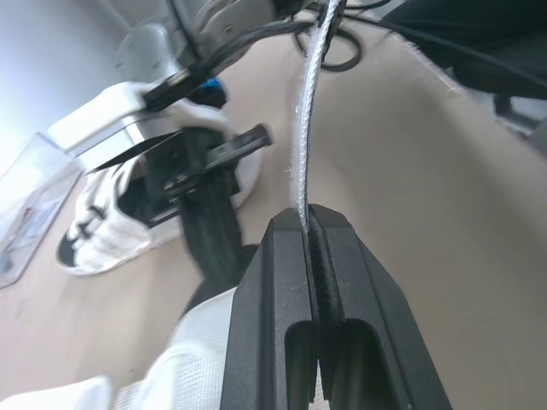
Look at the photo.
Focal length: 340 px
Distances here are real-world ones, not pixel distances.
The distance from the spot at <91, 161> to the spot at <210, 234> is 7.3 cm.
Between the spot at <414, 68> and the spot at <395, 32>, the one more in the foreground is the spot at <414, 68>.
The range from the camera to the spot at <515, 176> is 18.9 cm.
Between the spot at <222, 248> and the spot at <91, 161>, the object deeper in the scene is the spot at <222, 248>.
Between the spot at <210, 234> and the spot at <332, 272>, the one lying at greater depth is the spot at <210, 234>.
